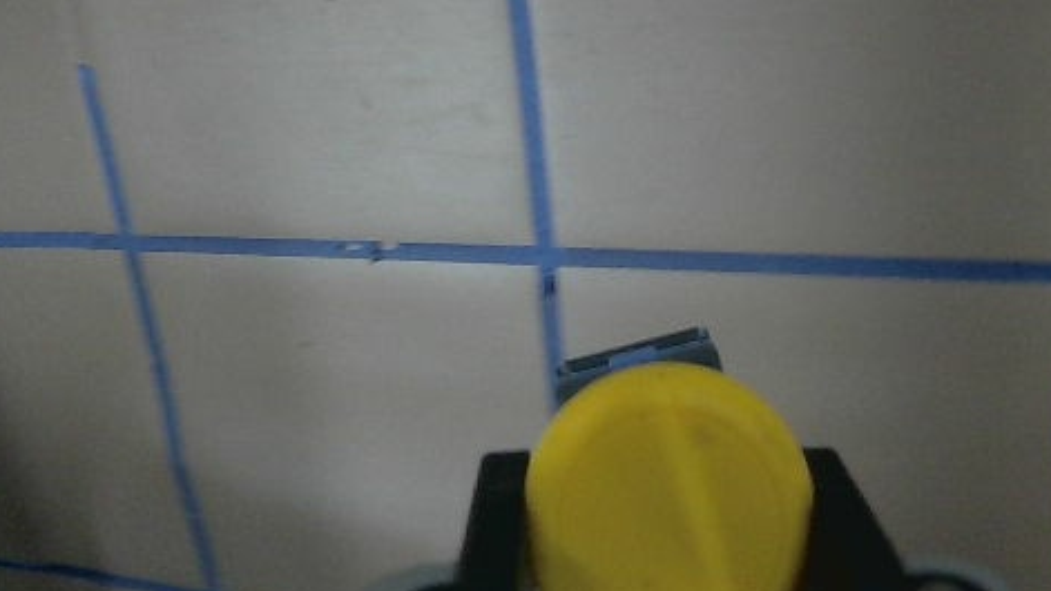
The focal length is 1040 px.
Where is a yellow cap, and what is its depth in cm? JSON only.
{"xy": [670, 480], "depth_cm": 13.8}
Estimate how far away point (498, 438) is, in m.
0.548
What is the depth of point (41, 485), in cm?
67.7
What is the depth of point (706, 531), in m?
0.136
